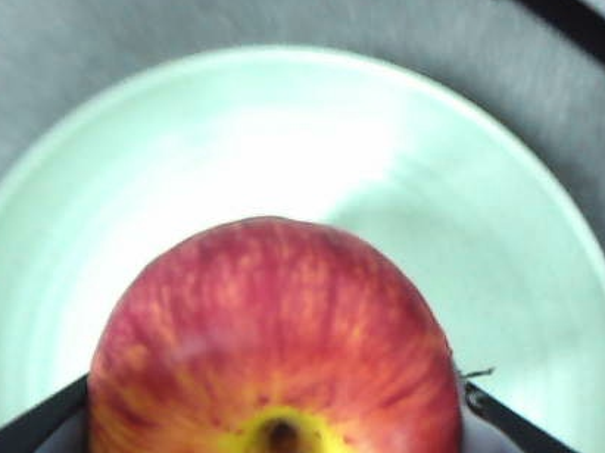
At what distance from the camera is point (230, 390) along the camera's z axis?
0.329ft

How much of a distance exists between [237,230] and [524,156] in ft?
0.330

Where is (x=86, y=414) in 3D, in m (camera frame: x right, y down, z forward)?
(-0.037, 0.032, 0.111)

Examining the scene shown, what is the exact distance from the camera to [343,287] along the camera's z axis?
0.349 feet

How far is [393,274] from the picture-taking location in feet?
0.380

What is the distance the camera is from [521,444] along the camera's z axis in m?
0.101

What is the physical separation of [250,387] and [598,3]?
149mm

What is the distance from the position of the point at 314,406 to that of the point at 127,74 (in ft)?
0.519

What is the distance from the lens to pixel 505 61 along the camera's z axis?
8.24 inches

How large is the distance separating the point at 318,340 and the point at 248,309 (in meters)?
0.012

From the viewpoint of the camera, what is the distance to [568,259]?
18.1 centimetres

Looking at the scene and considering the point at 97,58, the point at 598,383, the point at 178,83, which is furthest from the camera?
the point at 97,58

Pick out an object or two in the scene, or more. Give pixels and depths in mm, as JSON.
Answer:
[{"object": "apple", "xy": [276, 412], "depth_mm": 103}, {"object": "plate", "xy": [529, 250], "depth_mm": 186}]

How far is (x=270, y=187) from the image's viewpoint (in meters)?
0.208

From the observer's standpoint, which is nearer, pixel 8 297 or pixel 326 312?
pixel 326 312

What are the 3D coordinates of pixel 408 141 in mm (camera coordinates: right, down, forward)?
(31, -24, 195)

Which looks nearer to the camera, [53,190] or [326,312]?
[326,312]

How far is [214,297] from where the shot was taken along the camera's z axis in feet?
0.337
